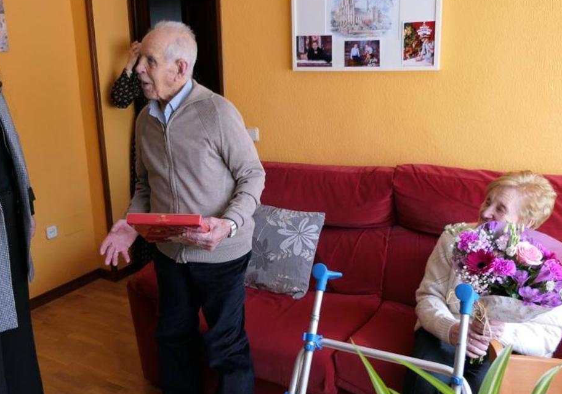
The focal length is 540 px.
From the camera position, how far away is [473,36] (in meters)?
2.42

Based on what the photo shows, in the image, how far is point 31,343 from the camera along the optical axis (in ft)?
6.45

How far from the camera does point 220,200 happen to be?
1.89m

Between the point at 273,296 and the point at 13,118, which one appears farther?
the point at 13,118

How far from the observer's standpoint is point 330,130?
9.25 ft

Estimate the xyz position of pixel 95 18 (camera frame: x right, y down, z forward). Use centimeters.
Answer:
(-119, -115, 337)

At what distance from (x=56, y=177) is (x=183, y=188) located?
6.25 ft

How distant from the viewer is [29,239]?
1.87 metres

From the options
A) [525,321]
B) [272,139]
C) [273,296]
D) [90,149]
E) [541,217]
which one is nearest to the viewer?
[525,321]

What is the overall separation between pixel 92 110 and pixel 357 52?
1.86 m

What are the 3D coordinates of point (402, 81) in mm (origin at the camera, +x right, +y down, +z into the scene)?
(577, -550, 2595)

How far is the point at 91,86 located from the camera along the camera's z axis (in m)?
3.46

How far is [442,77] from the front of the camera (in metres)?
2.52

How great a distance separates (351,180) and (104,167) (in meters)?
1.82

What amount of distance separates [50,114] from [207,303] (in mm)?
2012

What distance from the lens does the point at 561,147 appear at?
7.81 ft

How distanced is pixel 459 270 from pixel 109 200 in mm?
2728

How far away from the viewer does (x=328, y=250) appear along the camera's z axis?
252 cm

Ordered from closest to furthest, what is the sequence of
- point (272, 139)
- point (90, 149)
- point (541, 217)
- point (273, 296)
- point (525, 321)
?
1. point (525, 321)
2. point (541, 217)
3. point (273, 296)
4. point (272, 139)
5. point (90, 149)

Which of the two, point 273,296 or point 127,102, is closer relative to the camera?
point 273,296

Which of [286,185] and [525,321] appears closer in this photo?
[525,321]

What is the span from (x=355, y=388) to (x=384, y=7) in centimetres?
167

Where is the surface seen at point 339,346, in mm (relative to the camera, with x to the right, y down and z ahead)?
(153, 394, 1446)
